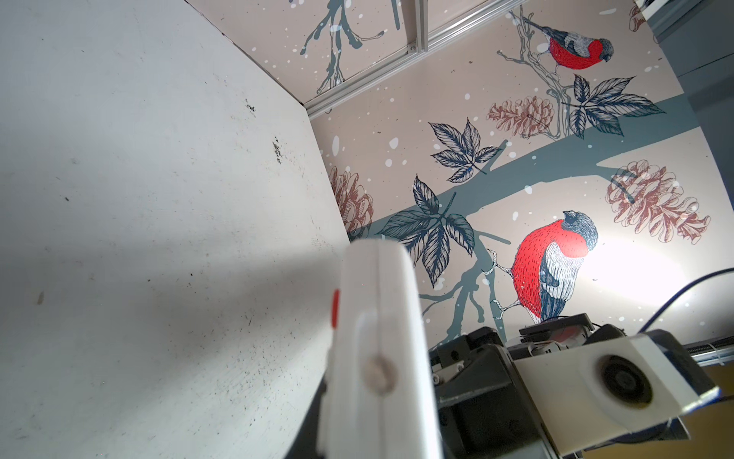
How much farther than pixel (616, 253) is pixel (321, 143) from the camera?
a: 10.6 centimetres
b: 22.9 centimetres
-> b: 22.9 centimetres
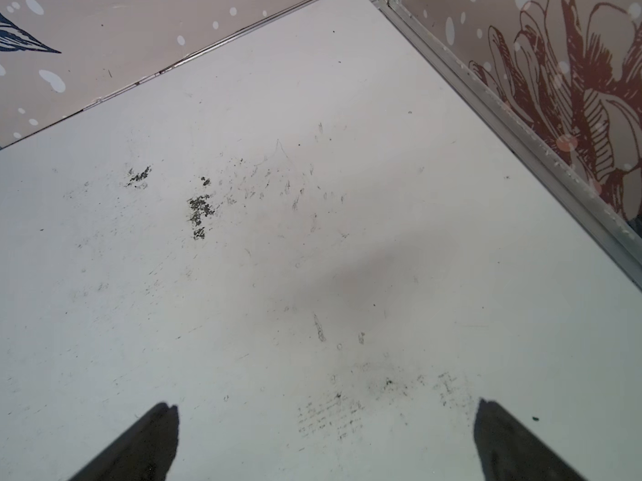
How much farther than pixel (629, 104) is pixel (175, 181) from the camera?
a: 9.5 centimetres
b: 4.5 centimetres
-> a: 9.5 centimetres
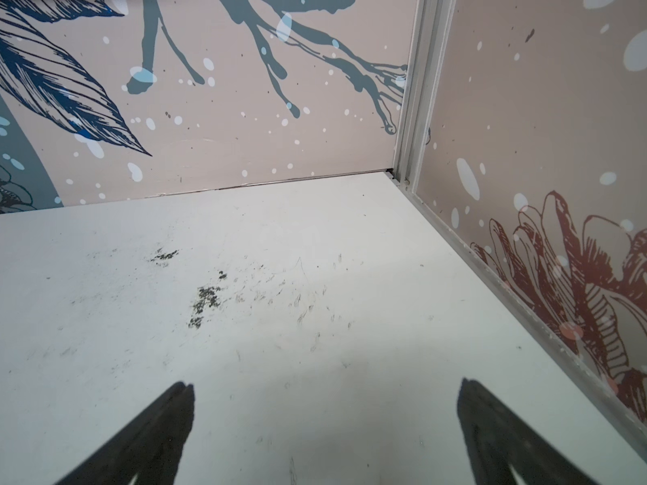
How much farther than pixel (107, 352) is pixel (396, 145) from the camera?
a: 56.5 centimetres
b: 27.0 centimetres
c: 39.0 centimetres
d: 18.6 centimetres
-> b: 27.0 centimetres
